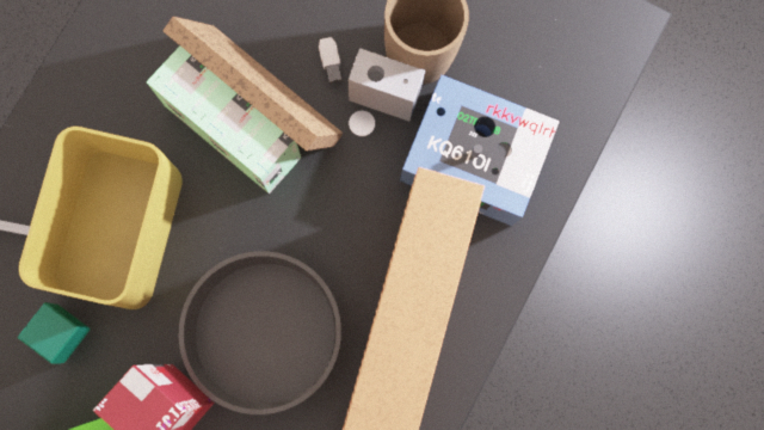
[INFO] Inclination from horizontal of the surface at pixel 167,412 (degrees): 0
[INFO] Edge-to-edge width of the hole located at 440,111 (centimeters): 0.9
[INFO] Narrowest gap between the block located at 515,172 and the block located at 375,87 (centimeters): 1.3
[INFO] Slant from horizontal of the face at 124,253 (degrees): 0
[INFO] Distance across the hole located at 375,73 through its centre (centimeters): 1.5
